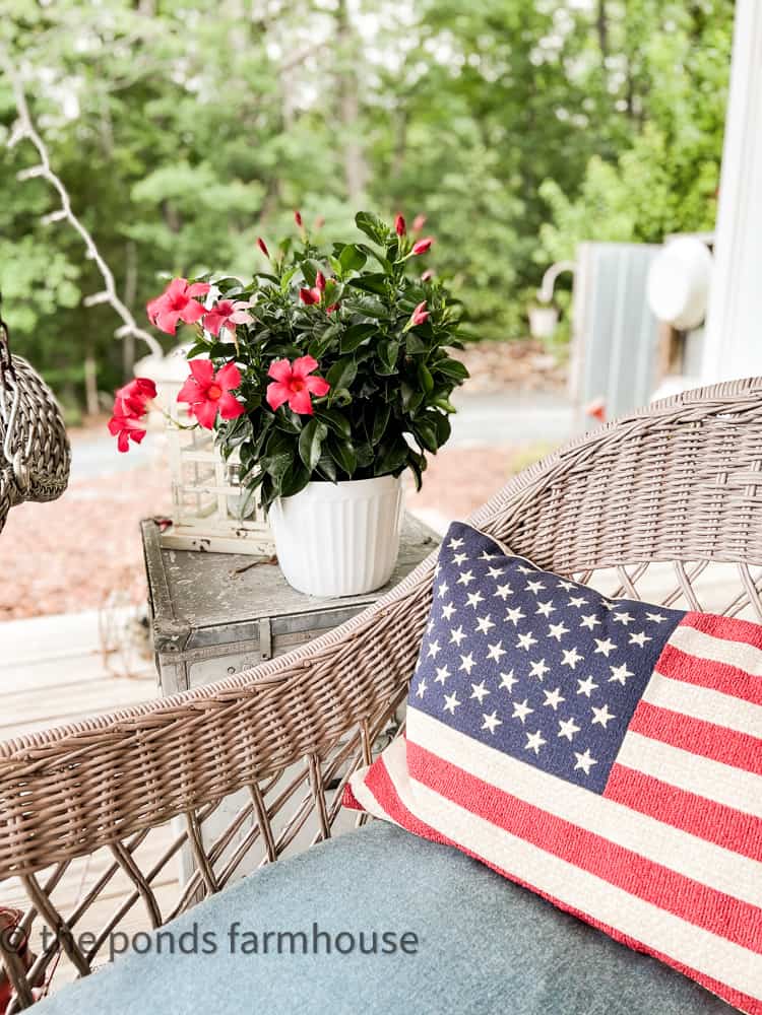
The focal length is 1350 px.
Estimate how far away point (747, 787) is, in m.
1.599
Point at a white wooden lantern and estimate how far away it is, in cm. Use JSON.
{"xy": [202, 478], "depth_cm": 225.2}
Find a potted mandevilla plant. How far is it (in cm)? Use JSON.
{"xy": [319, 392], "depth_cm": 187.1}
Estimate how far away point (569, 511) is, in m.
1.995
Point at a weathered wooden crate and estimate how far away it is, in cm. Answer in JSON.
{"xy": [240, 631], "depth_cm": 202.1}
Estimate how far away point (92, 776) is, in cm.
171.2
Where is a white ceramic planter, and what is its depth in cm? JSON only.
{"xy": [338, 535], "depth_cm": 204.5}
